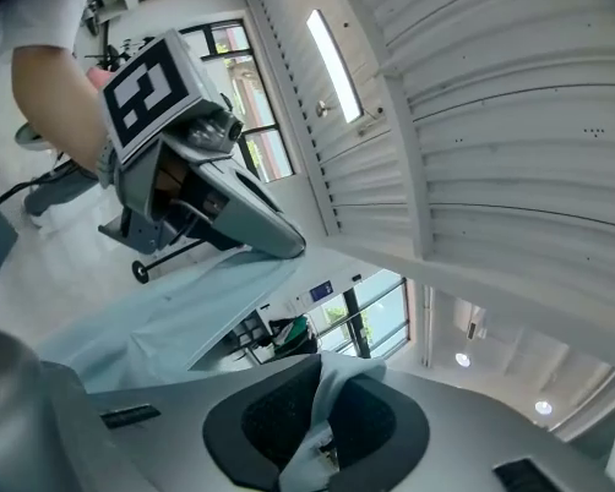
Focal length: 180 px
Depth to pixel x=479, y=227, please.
1078 mm
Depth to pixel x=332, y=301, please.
3927 mm
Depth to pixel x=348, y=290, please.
3929 mm
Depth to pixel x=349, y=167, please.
2286 mm
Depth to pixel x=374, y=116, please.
1558 mm
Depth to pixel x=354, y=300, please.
4057 mm
